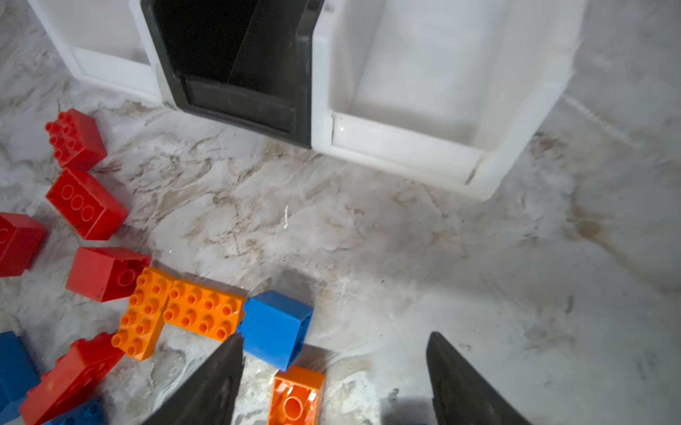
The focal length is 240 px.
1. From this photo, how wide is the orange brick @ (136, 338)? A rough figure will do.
I'd estimate 3 centimeters.
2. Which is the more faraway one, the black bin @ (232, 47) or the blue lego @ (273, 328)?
That's the black bin.
